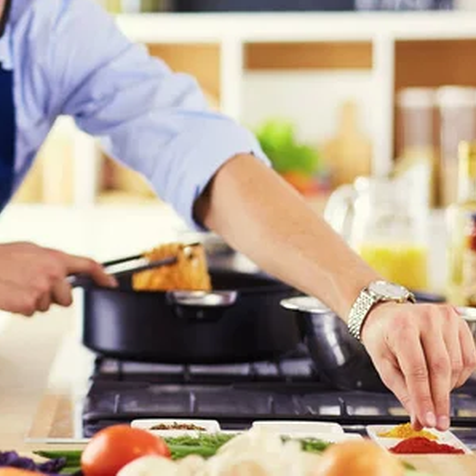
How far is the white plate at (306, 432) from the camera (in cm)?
129.2
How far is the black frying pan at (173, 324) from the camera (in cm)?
167.4
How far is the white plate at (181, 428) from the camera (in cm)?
127.4
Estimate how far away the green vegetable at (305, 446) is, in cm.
104.1
